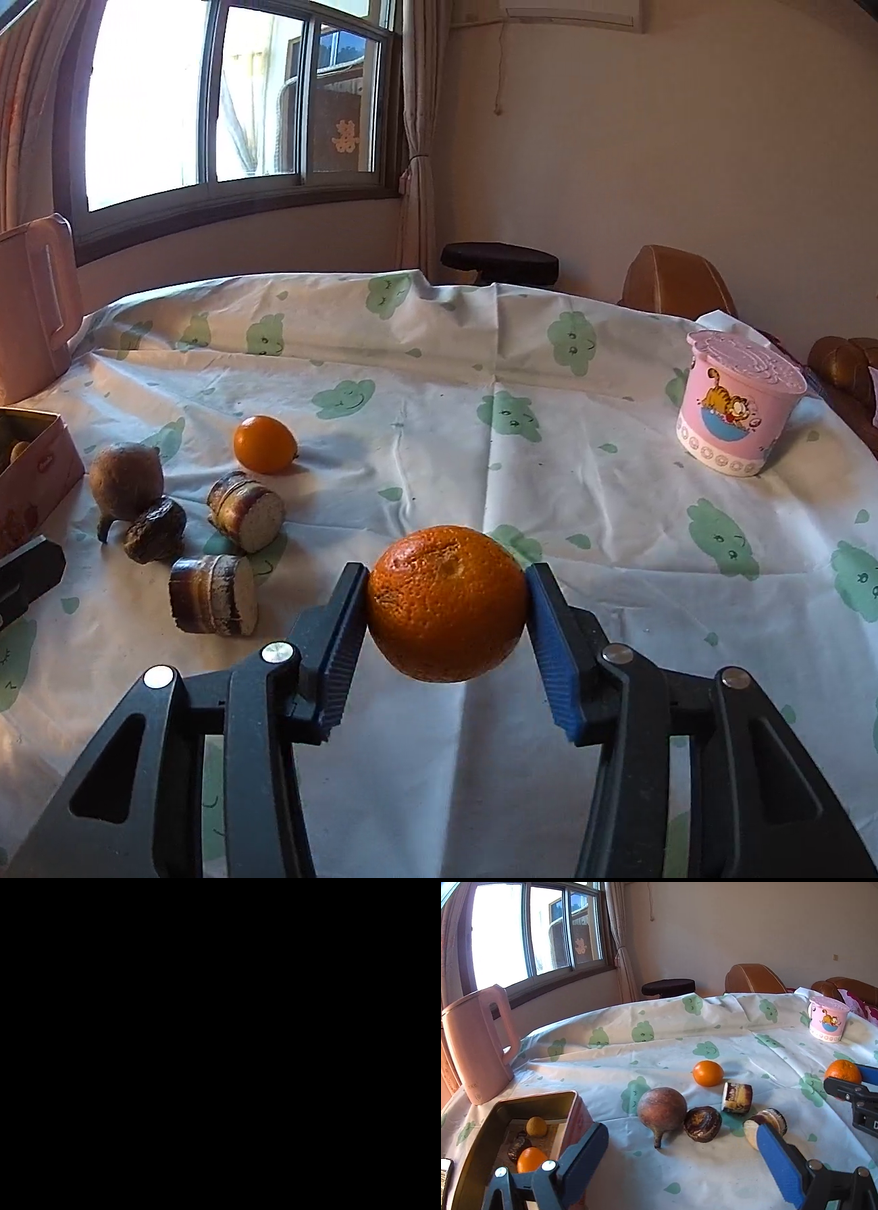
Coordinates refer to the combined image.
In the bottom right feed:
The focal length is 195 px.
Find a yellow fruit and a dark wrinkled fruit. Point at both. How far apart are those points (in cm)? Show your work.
Yellow fruit: at (537, 1126), depth ~ 17.4 cm
Dark wrinkled fruit: at (703, 1124), depth ~ 17.1 cm
Gap in the image plane ~ 18.9 cm
Depth gap = 17.4 - 17.1 = 0.3 cm
Straight-line distance = sqrt(gap in the image plane**2 + depth gap**2) = sqrt(18.9**2 + 0.3**2) = 18.9 cm
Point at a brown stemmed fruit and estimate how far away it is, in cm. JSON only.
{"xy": [662, 1111], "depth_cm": 16.9}
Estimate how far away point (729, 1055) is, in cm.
30.8
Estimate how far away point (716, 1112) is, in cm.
17.6
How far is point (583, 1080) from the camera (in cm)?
27.6
